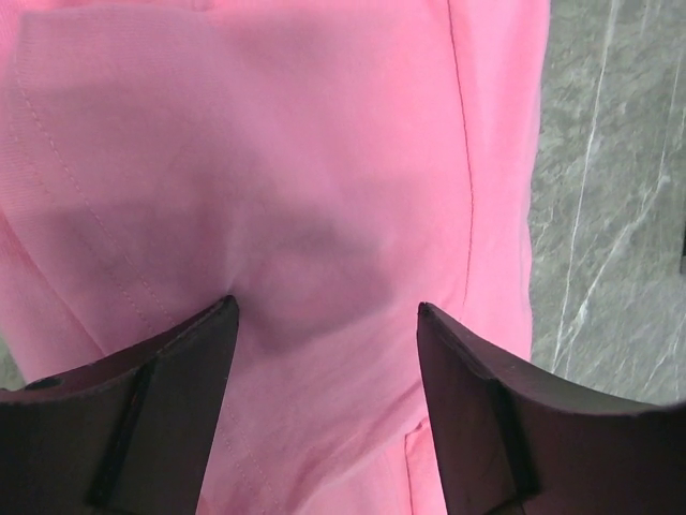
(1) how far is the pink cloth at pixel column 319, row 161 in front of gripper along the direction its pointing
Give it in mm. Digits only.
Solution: 47
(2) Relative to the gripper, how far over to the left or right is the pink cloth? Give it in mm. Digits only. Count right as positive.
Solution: -3
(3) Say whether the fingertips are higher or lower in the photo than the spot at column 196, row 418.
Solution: higher
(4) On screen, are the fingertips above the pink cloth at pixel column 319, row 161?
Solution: no
